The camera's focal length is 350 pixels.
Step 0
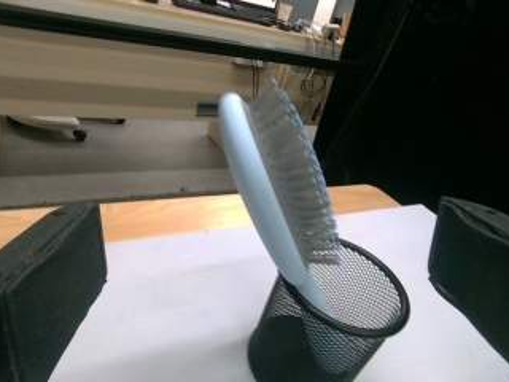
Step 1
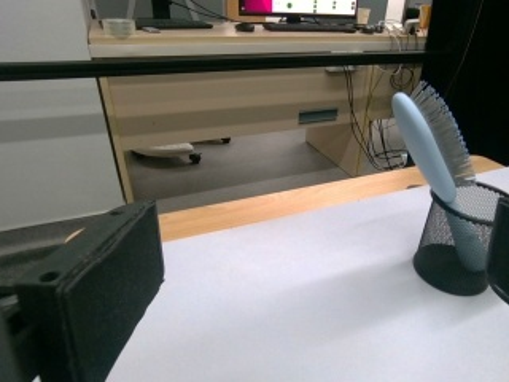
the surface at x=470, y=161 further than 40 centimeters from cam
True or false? false
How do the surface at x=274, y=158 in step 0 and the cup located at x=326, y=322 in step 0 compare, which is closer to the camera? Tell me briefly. The surface at x=274, y=158 in step 0, by the look of it.
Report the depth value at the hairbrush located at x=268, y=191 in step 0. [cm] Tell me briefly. Looks like 15.7 centimeters.
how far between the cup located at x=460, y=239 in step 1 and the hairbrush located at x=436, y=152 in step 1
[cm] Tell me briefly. The distance is about 10.5 centimeters.
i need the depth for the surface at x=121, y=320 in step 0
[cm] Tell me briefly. About 27.0 centimeters from the camera.
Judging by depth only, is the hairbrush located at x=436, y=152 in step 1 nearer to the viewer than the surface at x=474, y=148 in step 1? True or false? true
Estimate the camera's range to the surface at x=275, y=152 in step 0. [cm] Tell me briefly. Roughly 16.3 centimeters.
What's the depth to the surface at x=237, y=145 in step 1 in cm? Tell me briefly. Depth: 228.5 centimeters.
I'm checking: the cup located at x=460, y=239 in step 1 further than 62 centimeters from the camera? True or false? false
